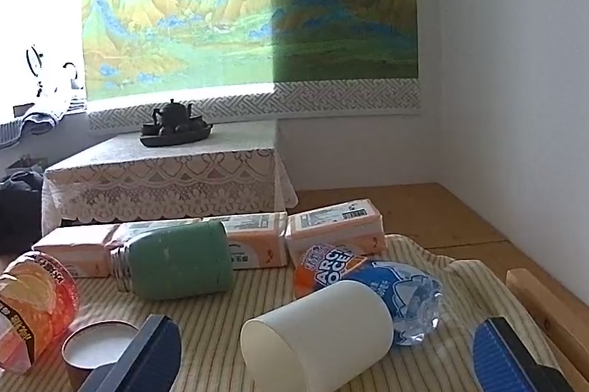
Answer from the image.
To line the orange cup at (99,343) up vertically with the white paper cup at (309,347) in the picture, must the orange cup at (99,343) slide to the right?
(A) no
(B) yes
(B)
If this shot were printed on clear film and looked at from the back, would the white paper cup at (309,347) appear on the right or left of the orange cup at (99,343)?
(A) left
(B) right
(A)
